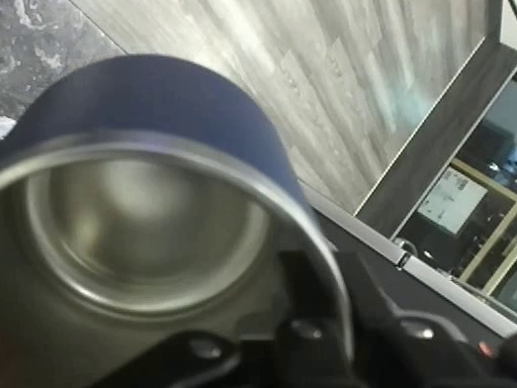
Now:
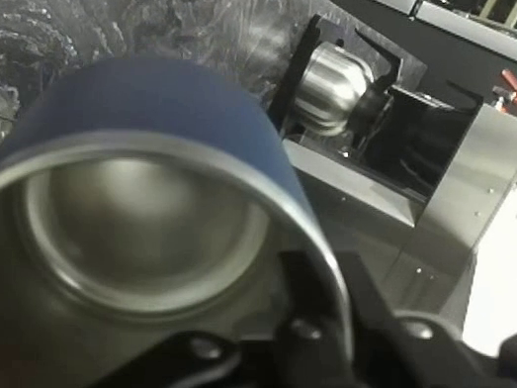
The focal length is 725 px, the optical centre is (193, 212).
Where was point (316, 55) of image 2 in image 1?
hidden
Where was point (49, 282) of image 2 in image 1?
moved
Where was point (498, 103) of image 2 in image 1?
hidden
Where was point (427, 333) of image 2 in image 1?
on the gripper
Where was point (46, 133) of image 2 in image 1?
on the gripper
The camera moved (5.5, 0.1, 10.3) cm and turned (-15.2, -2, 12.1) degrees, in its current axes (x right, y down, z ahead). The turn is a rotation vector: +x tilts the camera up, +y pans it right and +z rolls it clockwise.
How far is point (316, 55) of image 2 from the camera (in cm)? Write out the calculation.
In image 1: hidden, so can't triangulate
Depth ≈ 137.6 cm
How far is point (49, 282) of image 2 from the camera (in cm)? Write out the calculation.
In image 1: it moved, so can't triangulate
Depth ≈ 20.9 cm
